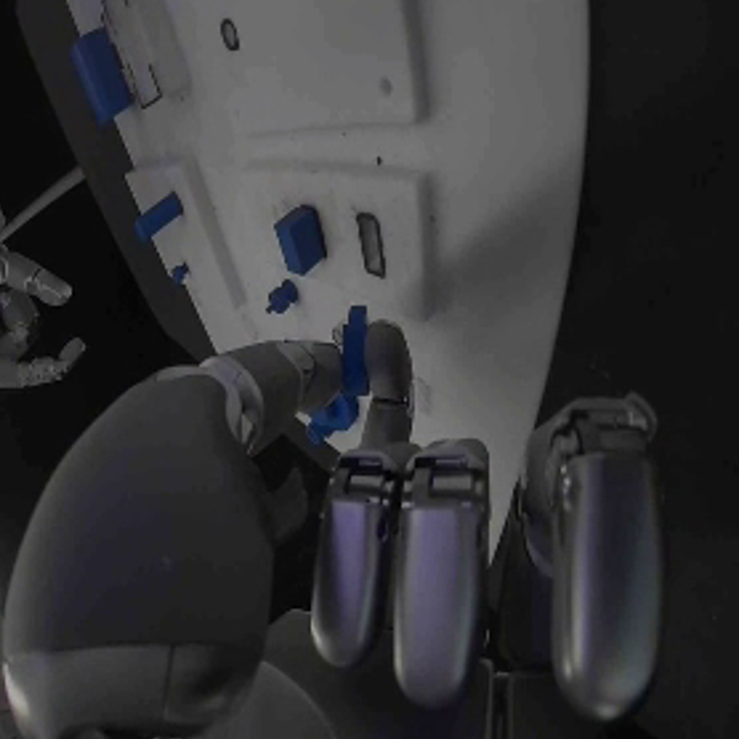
- Please report the distance between the lens and point column 519, row 394.
- 151 millimeters
- Distance of point column 519, row 394 relative to point column 322, row 203?
- 108 millimeters
- From this vantage point, how far off is point column 269, row 99?
- 138 millimeters
- Say the depth of point column 219, row 11.
- 121 millimeters
- Of point column 445, row 51 and point column 259, row 315, which lies nearer to the camera?
- point column 445, row 51
- Check: point column 442, row 190 nearer than 50 millimeters to camera?
- no
